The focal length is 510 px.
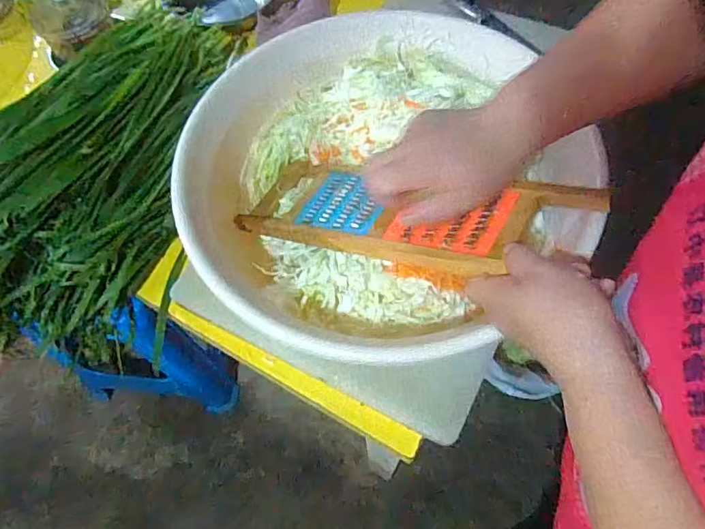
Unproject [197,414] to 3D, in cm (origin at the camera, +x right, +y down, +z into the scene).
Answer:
(-36.9, 35.6, 121.7)

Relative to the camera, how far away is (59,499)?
109.3cm

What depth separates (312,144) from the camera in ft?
1.81

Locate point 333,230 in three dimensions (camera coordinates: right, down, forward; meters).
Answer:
(-0.018, -0.031, 0.469)

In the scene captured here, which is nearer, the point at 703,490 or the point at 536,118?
the point at 703,490

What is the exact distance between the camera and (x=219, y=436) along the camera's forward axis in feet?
3.98

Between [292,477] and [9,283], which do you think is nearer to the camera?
[9,283]

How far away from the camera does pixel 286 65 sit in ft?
1.80

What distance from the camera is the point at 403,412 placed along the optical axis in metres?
0.51

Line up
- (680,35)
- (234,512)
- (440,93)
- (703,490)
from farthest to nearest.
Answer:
(234,512), (440,93), (680,35), (703,490)

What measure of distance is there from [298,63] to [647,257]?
0.40 metres

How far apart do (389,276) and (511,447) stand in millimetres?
898

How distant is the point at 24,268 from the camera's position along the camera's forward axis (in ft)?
1.84

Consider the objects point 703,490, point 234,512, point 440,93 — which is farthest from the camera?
point 234,512

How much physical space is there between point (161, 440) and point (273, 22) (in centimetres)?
94.7

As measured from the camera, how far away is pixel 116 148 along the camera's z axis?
607 mm

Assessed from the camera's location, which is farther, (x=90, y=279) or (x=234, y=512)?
(x=234, y=512)

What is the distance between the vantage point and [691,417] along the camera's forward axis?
243 millimetres

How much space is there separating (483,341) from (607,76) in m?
0.21

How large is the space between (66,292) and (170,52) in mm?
313

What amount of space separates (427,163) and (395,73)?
21.1 cm

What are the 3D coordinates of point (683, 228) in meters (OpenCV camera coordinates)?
(0.181, -0.020, 0.281)

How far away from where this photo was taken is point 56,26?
740 mm
